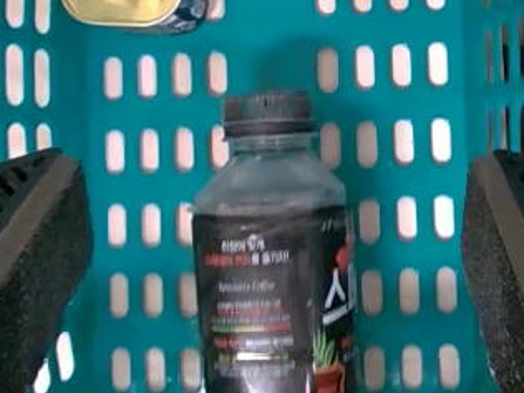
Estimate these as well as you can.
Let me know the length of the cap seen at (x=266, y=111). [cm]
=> Approximately 3.8 centimetres.
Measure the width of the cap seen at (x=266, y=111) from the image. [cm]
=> Approximately 1.7 centimetres.
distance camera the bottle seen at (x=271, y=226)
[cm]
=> Approximately 25.0 centimetres.
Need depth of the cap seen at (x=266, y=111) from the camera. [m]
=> Approximately 0.267 metres.
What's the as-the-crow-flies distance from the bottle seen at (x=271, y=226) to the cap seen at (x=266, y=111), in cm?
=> Approximately 4.7 centimetres.
